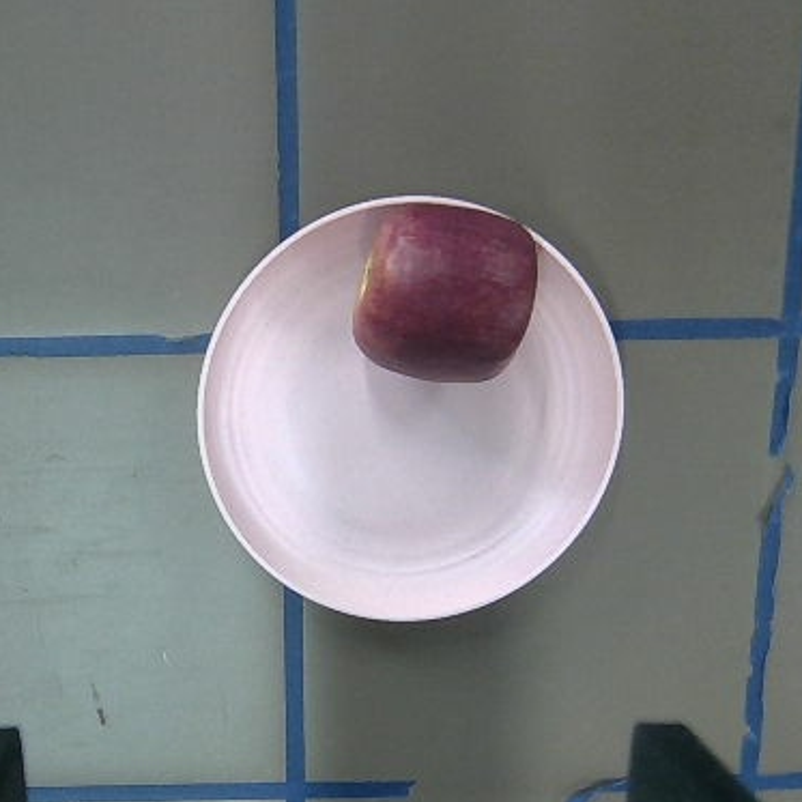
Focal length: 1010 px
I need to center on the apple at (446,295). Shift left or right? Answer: right
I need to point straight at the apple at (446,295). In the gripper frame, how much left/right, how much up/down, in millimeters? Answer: right 60 millimeters, up 71 millimeters
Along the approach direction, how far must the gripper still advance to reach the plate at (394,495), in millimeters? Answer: 341 millimeters
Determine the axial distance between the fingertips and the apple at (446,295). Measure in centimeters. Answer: 26.4 centimeters
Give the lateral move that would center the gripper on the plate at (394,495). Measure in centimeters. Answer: right 5.1 centimeters
